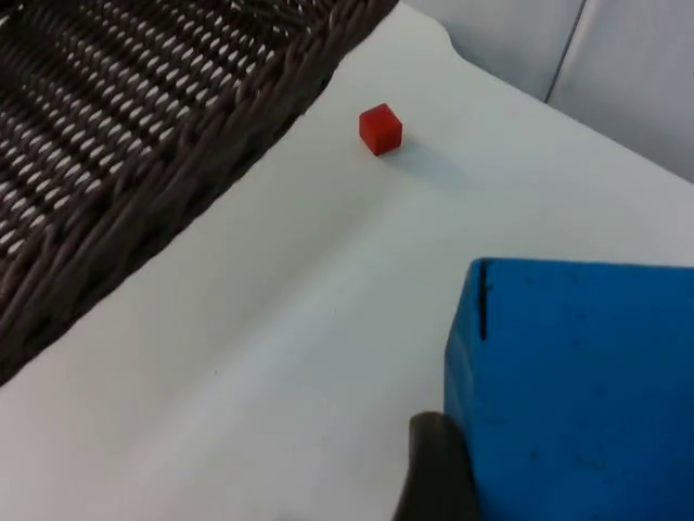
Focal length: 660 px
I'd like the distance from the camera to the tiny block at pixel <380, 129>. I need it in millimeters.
It's 580 millimeters away.
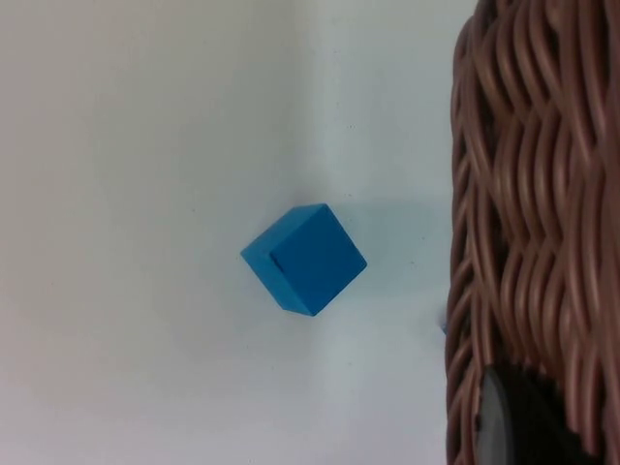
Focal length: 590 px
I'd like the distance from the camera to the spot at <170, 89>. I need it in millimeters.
It's 363 millimeters away.
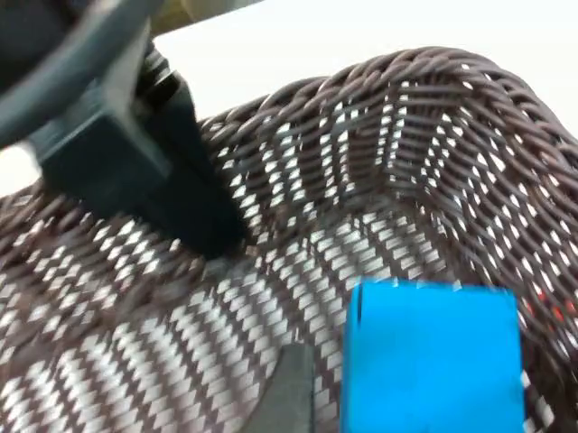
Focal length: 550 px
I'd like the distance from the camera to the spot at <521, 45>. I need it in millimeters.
It's 603 millimeters away.
